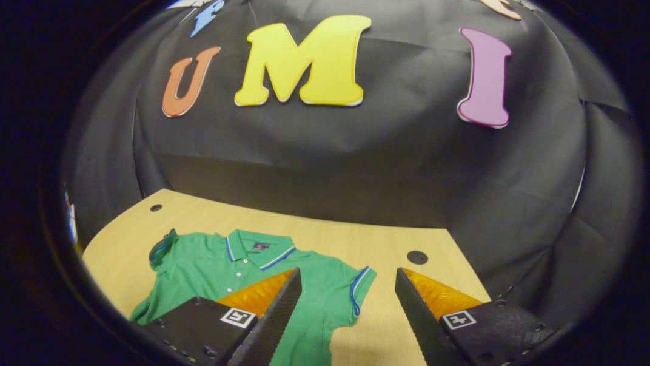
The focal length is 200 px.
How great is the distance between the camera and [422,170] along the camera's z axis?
16.20 inches

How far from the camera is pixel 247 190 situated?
53.7 cm

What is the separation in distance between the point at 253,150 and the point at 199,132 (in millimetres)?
223

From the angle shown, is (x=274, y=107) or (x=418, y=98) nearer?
(x=418, y=98)

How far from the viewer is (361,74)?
36.2cm

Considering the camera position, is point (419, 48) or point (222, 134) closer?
point (419, 48)

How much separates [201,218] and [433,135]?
0.668 m

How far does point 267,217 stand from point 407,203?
1.278 feet

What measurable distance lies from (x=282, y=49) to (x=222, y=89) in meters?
0.214

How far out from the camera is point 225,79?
43.8cm

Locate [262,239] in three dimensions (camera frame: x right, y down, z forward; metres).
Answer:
(-0.156, 0.153, 0.437)

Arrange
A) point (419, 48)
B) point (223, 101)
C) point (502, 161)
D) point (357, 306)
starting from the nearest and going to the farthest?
point (357, 306), point (419, 48), point (502, 161), point (223, 101)

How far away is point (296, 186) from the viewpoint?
19.57 inches

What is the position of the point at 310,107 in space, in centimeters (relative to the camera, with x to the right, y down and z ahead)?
(-3.8, -19.5, 41.4)

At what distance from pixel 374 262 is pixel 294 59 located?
22.27 inches

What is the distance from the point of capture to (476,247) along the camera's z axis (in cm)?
41.9

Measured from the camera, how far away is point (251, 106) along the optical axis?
0.445m

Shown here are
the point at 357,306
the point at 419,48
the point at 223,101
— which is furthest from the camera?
the point at 223,101

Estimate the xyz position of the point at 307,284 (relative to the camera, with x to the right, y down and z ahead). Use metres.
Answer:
(-0.038, 0.210, 0.309)

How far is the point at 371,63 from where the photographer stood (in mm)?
347

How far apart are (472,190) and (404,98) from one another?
32.1 cm

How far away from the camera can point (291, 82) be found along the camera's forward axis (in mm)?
403

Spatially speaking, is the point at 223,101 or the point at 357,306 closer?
the point at 357,306
